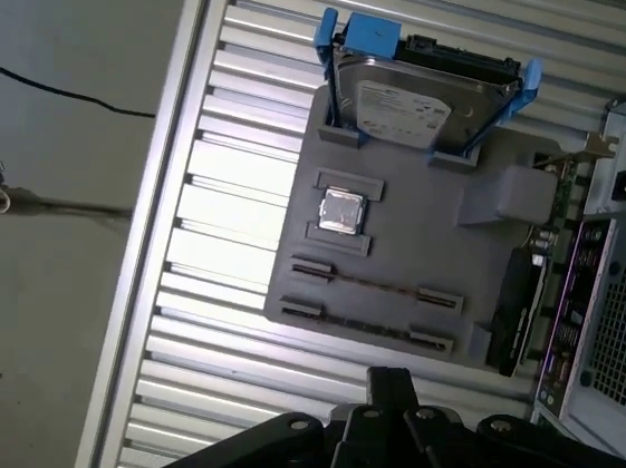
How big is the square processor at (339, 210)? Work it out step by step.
Physical size ≈ 3.6 cm
Endpoints: (319, 206), (363, 216)
Apparent size = √((363 − 319)² + (216 − 206)²) = 45 px
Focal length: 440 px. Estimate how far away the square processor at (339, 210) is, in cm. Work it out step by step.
Depth = focal length × physical size / apparent size = 440 × 3.6 / 45 = 35.2 cm
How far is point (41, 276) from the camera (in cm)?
116.5
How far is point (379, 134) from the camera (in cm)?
34.9
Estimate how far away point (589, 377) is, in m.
0.307
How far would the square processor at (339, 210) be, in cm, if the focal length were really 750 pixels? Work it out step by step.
Depth = focal length × physical size / apparent size = 750 × 3.6 / 45 = 60.0 cm
